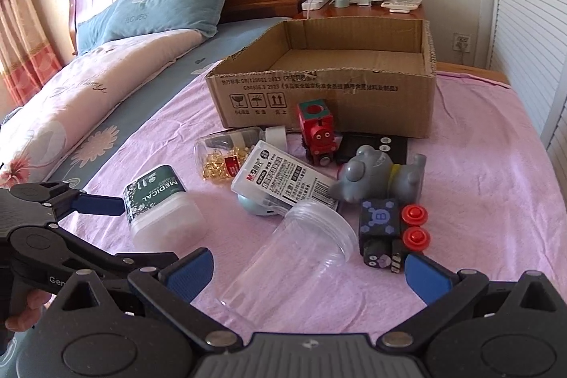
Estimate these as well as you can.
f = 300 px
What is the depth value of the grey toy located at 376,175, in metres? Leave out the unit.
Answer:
0.226
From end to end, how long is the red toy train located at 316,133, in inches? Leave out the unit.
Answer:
2.6
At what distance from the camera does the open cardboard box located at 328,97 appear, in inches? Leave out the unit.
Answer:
11.6
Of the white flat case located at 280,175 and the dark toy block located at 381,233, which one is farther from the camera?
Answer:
white flat case
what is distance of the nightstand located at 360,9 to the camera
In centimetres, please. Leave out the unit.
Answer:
99.2
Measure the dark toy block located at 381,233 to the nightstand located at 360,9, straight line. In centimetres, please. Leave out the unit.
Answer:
106.9
